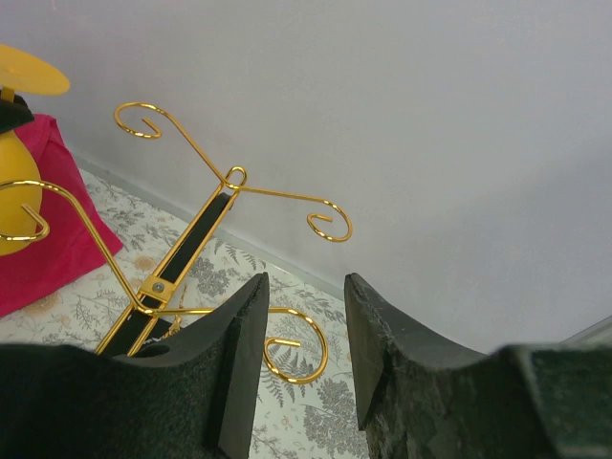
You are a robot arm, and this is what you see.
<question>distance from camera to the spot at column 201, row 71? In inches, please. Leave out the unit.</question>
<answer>20.0</answer>
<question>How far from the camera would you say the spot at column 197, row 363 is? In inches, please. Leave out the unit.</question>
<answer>2.5</answer>
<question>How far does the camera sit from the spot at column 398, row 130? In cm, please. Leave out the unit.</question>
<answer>49.5</answer>
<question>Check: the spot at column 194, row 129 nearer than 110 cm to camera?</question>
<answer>yep</answer>
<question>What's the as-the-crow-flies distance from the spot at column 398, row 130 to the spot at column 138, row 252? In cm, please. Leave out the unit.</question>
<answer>42.7</answer>
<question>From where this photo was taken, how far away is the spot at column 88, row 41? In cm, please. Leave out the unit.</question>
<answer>52.1</answer>
